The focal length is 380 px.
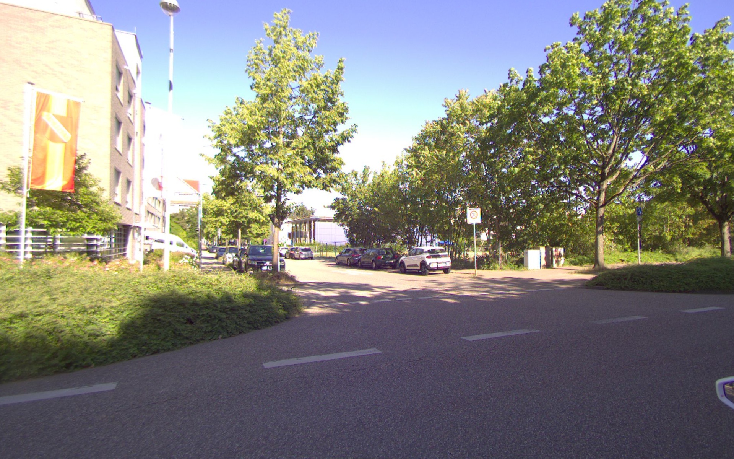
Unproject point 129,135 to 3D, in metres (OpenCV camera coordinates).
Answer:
(-16.63, -6.42, 26.00)

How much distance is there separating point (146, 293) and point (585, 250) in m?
22.3

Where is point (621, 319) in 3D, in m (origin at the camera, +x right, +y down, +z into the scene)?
(4.83, 1.61, 7.24)

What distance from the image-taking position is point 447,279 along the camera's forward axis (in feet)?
50.6

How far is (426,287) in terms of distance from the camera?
12.9m

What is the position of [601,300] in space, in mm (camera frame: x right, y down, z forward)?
(5984, 1690, 9717)

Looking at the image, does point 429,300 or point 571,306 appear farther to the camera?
point 429,300

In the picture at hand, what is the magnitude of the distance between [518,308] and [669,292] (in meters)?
6.39

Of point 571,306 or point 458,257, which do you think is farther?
point 458,257

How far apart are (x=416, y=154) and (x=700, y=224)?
2551 centimetres

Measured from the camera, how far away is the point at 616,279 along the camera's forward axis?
13.3 meters

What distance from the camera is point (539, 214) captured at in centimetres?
2375

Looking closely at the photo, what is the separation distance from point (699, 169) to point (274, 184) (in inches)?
911

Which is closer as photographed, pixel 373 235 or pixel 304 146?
pixel 304 146

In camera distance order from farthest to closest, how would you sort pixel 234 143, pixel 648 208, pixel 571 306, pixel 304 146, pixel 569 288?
1. pixel 648 208
2. pixel 304 146
3. pixel 234 143
4. pixel 569 288
5. pixel 571 306

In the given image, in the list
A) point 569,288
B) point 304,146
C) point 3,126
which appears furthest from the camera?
point 3,126

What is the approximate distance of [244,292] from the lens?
7.50 meters

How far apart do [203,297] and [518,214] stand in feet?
57.8

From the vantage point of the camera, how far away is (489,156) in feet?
60.0

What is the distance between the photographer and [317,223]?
77.5 metres

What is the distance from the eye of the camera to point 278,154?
46.5 feet

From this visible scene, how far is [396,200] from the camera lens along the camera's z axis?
28.3m

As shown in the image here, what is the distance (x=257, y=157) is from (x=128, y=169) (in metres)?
15.4
